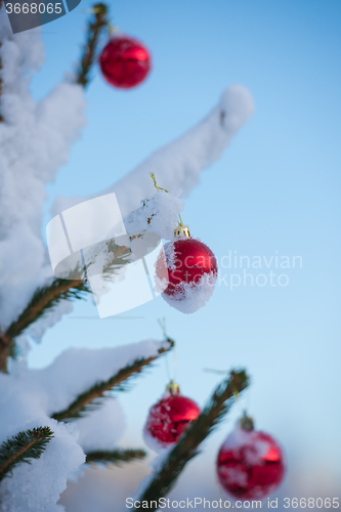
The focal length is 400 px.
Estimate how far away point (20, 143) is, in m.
0.47
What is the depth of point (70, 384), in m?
0.42
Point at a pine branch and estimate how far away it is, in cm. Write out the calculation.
Location: (107, 386)
Edges: (54, 419), (173, 343)
Apparent size = √((173 − 54)² + (419 − 343)²) = 141 px
Physical size ≈ 14.1 cm
Distance = focal length × physical size ÷ apparent size = 400 × 14.1 ÷ 141 = 40.0 cm
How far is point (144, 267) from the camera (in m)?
0.39
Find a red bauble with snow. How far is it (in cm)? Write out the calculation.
Location: (186, 271)
Edges: (182, 225), (190, 312)
Apparent size = √((190 − 182)² + (312 − 225)²) = 87 px
Physical size ≈ 8.1 cm
Distance = focal length × physical size ÷ apparent size = 400 × 8.1 ÷ 87 = 37.2 cm
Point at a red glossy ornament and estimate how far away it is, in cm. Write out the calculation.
Location: (250, 464)
Edges: (242, 420), (254, 498)
Apparent size = √((254 − 242)² + (498 − 420)²) = 79 px
Physical size ≈ 6.2 cm
Distance = focal length × physical size ÷ apparent size = 400 × 6.2 ÷ 79 = 31.4 cm
